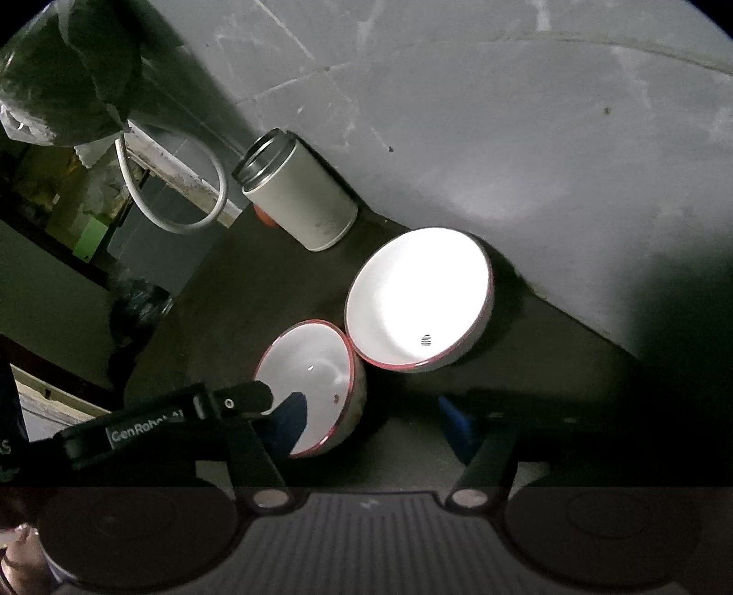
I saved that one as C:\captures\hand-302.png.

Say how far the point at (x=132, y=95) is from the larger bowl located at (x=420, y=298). 45.5 centimetres
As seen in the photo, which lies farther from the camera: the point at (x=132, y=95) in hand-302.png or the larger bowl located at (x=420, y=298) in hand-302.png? the point at (x=132, y=95) in hand-302.png
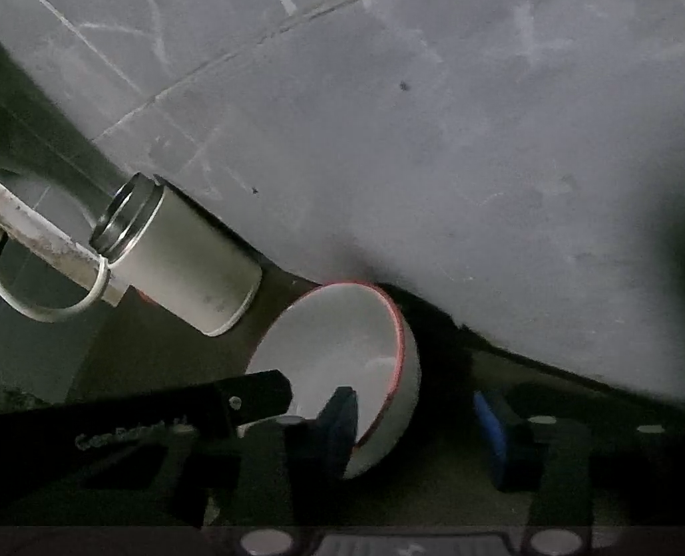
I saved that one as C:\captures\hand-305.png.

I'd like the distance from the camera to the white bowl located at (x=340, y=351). 20.1 centimetres
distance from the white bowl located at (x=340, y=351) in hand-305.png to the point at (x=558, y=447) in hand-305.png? 13.1 centimetres
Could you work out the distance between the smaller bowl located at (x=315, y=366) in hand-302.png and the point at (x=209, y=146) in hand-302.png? 56.3 centimetres
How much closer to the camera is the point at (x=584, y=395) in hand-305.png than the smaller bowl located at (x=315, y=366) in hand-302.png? 5.0 centimetres
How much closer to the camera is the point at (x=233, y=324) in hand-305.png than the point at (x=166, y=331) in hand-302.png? 15.3 centimetres
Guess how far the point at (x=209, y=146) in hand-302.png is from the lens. 53.2 centimetres
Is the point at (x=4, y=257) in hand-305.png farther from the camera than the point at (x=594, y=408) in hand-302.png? yep
